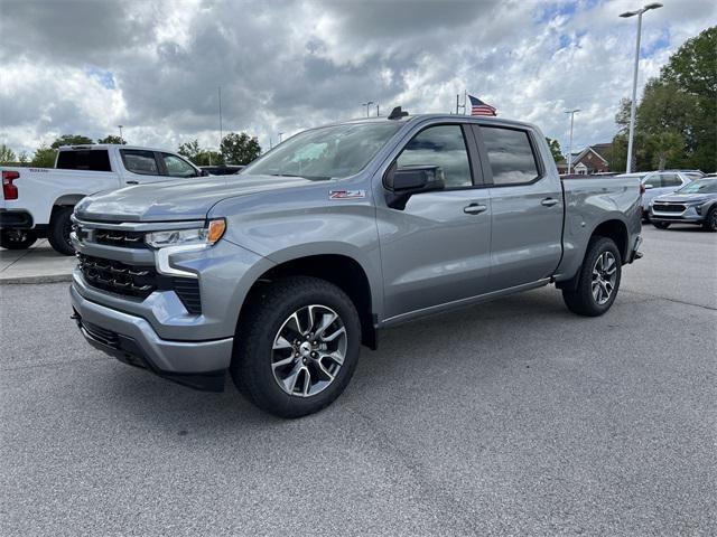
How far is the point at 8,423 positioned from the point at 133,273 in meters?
1.30

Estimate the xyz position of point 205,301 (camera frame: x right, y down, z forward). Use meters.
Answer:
(-0.78, 0.17, 2.67)

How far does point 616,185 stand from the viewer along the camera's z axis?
5.31 m

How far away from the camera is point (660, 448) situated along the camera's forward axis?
2812 millimetres

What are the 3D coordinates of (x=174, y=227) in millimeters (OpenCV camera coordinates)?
(-949, -211, 2691)

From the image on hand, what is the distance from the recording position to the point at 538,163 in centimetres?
470

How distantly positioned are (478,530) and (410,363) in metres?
1.98

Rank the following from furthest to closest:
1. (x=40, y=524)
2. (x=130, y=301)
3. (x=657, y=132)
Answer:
(x=657, y=132), (x=130, y=301), (x=40, y=524)

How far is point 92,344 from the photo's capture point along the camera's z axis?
3.17 metres

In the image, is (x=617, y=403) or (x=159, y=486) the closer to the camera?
(x=159, y=486)

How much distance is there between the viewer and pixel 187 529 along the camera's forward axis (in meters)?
2.19

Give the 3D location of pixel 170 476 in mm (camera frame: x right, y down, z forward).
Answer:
(-927, 1027, 2582)

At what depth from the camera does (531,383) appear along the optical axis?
3.70m

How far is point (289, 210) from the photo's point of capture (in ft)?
9.76

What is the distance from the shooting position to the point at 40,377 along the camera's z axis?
382 centimetres

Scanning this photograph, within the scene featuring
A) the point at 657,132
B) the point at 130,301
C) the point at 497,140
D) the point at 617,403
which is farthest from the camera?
the point at 657,132

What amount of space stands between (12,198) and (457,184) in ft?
25.3

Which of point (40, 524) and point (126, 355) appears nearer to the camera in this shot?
point (40, 524)

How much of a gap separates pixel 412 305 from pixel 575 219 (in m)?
2.14

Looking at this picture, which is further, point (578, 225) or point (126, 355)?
point (578, 225)

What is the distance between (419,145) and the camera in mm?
3729

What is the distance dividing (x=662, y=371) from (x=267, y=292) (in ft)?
9.86

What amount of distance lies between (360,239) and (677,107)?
196 feet
